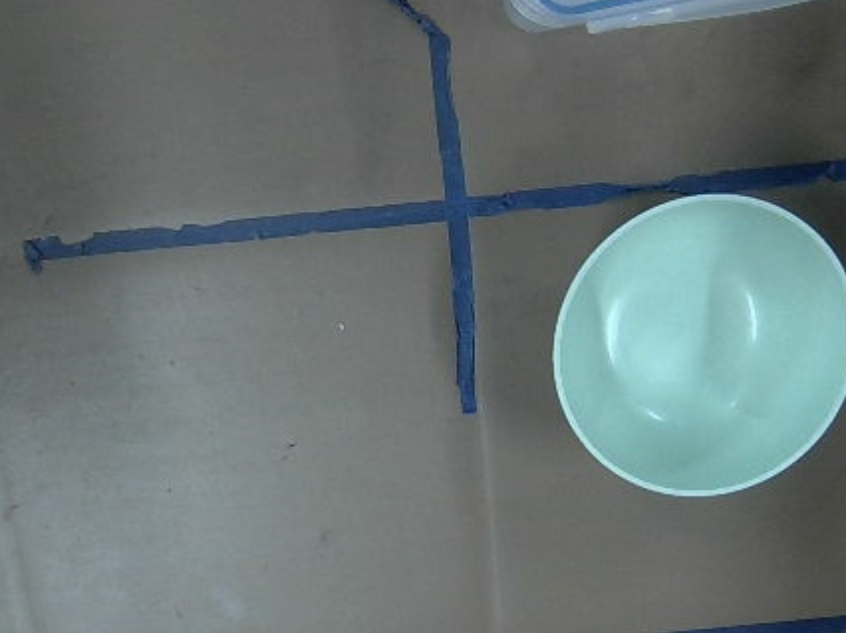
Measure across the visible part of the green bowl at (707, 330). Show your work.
Real size ≈ 13.4 cm
Edge pixels: (705, 195), (705, 495)
Size in the image = 495 - 195 = 300 px
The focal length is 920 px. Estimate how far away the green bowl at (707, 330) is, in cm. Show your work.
Distance from the camera = focal length · real size / size in the image = 920 · 13.4 / 300 = 41.1 cm
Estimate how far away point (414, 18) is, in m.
0.417
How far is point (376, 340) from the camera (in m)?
0.453
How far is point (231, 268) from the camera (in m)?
0.443
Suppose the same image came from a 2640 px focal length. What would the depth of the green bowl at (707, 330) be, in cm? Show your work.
Distance from the camera = focal length · real size / size in the image = 2640 · 13.4 / 300 = 117.9 cm
